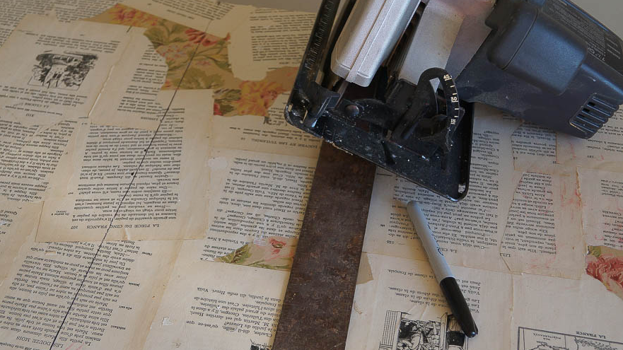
closest to lens, the black marker pen at 442,271 or the old book page at 47,70	The black marker pen
pixel 235,52-pixel 19,204 closer to camera	Pixel 19,204
camera depth of pixel 27,187	684 mm
the rusty metal straightedge at 322,276 distance to camera	621 mm
pixel 254,174 depth value	684 mm
the rusty metal straightedge at 322,276–pixel 254,174 distance	109 mm
